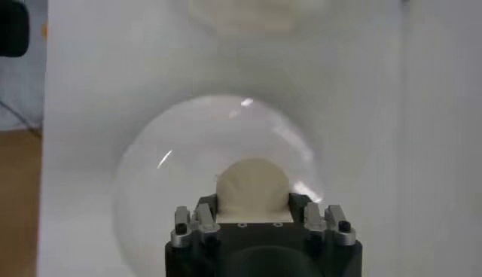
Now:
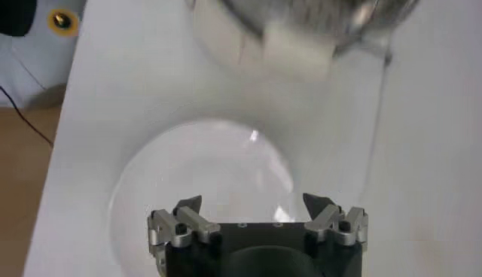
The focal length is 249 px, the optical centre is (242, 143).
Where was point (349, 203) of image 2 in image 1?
[383, 168]
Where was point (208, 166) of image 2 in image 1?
[213, 148]
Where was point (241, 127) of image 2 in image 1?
[240, 98]
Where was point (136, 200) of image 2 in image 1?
[139, 195]
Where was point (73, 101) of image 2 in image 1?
[54, 98]
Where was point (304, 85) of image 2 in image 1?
[309, 40]
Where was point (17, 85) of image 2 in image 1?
[26, 103]
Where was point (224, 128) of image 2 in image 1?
[222, 102]
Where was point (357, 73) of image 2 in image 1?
[370, 17]
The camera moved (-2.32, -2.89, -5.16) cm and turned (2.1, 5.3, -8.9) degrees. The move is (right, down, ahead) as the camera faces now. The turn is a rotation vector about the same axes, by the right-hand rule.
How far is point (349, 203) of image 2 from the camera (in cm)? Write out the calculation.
In image 1: (383, 168)
Lens distortion: small
Corrected for the turn = (383, 168) rotated by (-2.1, -5.3, 8.9) degrees = (349, 195)
Shift in y = 195 - 203 = -8 px, too small to triangulate
Estimated depth ≈ 53.1 cm
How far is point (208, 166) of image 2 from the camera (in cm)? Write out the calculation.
In image 1: (213, 148)
Lens distortion: small
Corrected for the turn = (213, 148) rotated by (-2.1, -5.3, 8.9) degrees = (188, 151)
Shift in x = 188 - 208 = -20 px
Pixels from centre = 188 - 242 = -54 px
Depth = (focal length × move right - pixels from centre × move ahead) / shift = (249 × (-2.32) - (-54) × (-5.16)) / (-20) = (-577.68 - 278.64) / (-20) = -856.32 / (-20) = 42.8 cm
